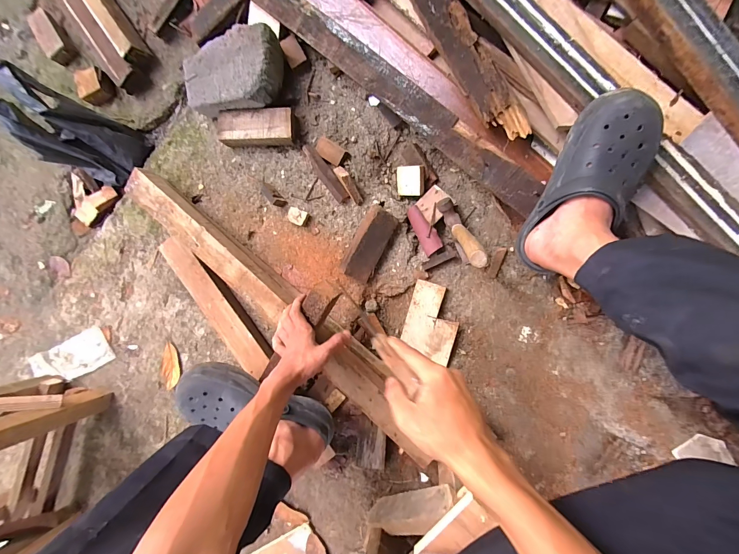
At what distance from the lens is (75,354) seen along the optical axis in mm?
818

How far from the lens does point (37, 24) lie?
0.803 m

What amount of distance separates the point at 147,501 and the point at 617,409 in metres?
0.740

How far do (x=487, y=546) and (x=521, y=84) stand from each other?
0.681 meters

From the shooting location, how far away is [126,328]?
2.610 ft

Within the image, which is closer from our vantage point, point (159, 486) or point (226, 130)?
point (159, 486)

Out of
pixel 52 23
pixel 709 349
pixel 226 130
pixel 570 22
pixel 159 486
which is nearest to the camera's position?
pixel 709 349

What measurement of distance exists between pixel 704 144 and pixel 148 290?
1.096m

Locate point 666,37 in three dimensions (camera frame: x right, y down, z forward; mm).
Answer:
(451, -364, 512)

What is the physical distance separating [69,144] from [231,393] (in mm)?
659

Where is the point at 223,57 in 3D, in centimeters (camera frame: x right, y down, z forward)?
(-28.5, -42.7, 65.5)

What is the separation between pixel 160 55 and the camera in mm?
790

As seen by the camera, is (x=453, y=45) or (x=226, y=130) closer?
(x=453, y=45)

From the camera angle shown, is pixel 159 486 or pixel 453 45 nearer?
pixel 159 486

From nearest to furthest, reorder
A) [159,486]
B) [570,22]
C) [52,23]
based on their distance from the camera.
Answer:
[159,486] → [570,22] → [52,23]

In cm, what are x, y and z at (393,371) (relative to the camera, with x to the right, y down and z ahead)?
(2.7, 10.5, 37.5)

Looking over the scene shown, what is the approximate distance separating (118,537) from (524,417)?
632mm

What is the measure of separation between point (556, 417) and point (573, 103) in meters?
0.552

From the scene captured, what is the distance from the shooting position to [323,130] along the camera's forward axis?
72.1 centimetres

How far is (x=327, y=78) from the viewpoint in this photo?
0.710 metres

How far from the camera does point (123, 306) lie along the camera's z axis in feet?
2.607

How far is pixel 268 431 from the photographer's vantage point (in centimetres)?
41.4

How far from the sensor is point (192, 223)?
0.667 m
